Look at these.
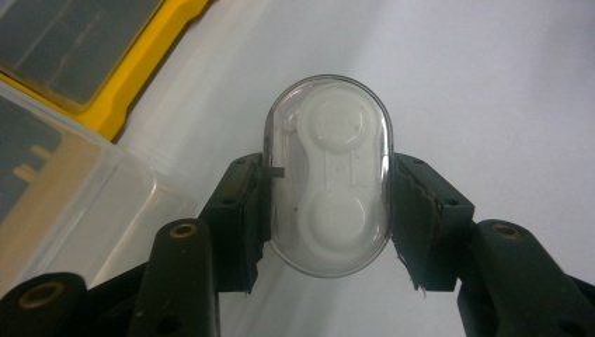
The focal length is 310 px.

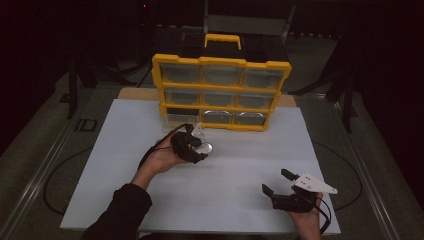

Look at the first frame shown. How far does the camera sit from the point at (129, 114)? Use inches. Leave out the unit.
8.3
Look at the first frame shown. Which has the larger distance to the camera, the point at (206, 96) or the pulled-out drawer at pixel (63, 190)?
point at (206, 96)
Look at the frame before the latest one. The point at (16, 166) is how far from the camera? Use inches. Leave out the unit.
7.1
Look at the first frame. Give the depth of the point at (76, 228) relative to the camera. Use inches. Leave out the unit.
7.5
